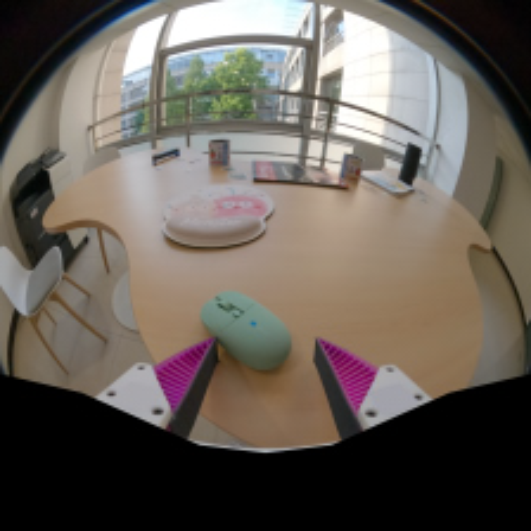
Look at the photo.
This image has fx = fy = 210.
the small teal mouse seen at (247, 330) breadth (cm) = 5.4
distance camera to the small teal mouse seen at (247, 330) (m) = 0.177
